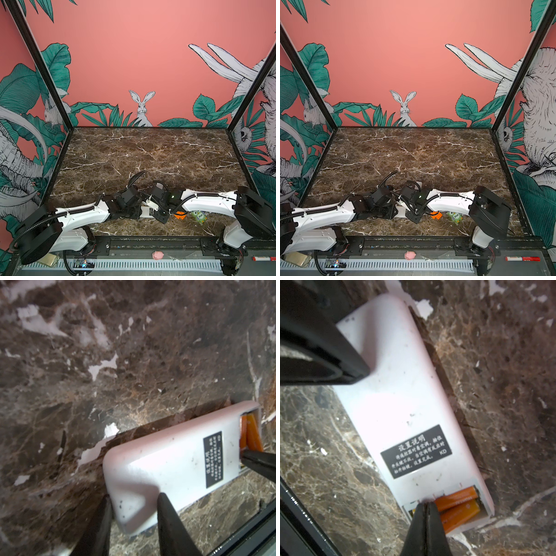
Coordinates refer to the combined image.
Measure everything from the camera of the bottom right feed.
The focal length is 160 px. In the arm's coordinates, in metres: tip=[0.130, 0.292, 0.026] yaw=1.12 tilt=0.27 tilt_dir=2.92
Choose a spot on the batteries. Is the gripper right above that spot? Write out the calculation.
Batteries: at (458, 501)
Spot straight below the gripper: (424, 493)
Offset right in the image ≈ 0.021 m
Offset up in the image ≈ 0.009 m (measured parallel to the ground, though from here the point appears below the landing spot)
Image right, in the arm's axes = (cos(yaw), sin(yaw)) = (cos(1.12), sin(1.12)) = (0.436, 0.900)
Image up, in the arm's axes = (-sin(yaw), cos(yaw)) = (-0.900, 0.436)
Move = offset right * image right + offset up * image up = 0.021 * (0.436, 0.900) + 0.009 * (-0.900, 0.436) = (0.001, 0.023) m
Target = tip + move = (0.130, 0.292) + (0.001, 0.023) = (0.131, 0.315) m
Length of the move = sqrt(0.001^2 + 0.023^2) = 0.023 m
Lined up (within 0.02 m)? 0.023 >= 0.02, so no
